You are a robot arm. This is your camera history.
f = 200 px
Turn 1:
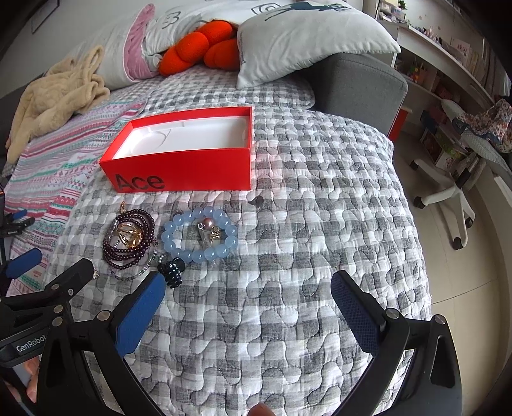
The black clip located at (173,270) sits 15.1 centimeters from the camera.
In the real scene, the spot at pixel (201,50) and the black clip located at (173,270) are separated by 74.8 centimeters, point to point.
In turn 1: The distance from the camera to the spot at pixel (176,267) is 15.7 centimeters.
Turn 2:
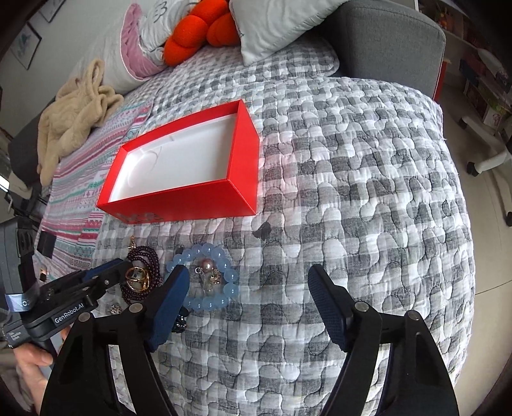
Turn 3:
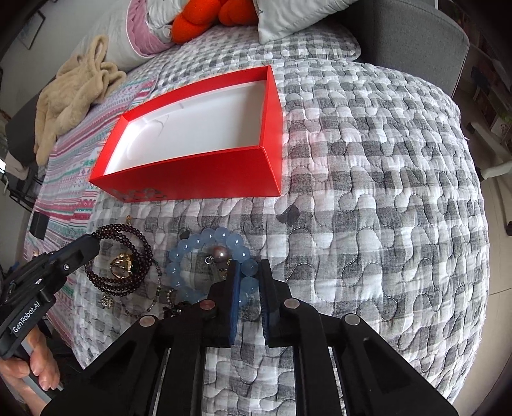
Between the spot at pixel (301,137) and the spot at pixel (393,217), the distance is 10.2 centimeters.
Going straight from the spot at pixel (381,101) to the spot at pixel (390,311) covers 19.8 centimeters.
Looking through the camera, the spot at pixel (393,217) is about 11.4 centimeters away.
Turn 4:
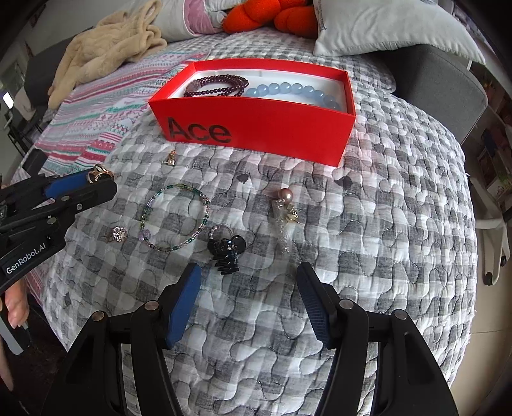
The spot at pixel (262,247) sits 13.6 centimeters from the camera.
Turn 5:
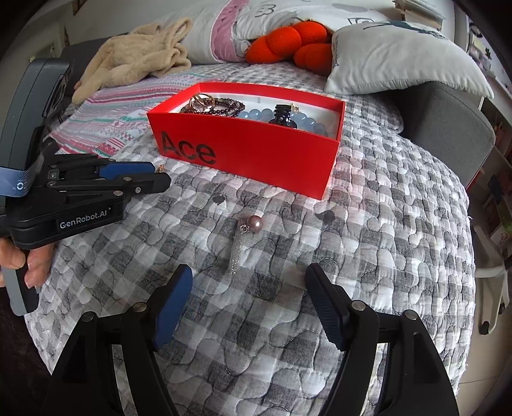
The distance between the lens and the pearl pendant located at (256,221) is 13.7 centimeters.
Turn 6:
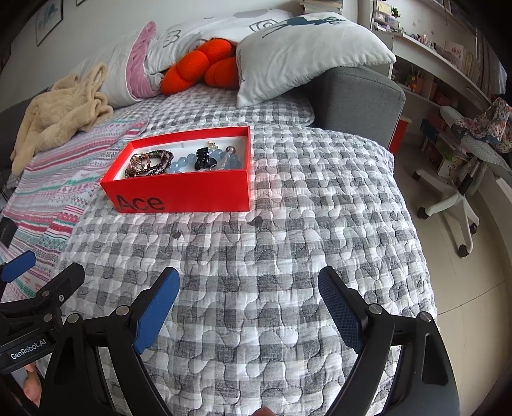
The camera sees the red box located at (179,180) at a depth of 18.3 centimeters.
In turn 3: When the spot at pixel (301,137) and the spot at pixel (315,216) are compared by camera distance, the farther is the spot at pixel (301,137).
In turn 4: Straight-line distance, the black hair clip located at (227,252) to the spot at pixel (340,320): 7.6 centimeters.
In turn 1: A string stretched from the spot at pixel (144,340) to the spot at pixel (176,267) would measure 7.6 centimeters.
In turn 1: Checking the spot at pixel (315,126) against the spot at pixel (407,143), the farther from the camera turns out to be the spot at pixel (407,143).
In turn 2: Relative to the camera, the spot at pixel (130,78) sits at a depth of 55.2 centimeters.
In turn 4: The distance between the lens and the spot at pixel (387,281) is 11.3 centimeters.
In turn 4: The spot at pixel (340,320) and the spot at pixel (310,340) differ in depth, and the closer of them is the spot at pixel (340,320).
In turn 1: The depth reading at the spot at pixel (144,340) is 12.8 centimeters.
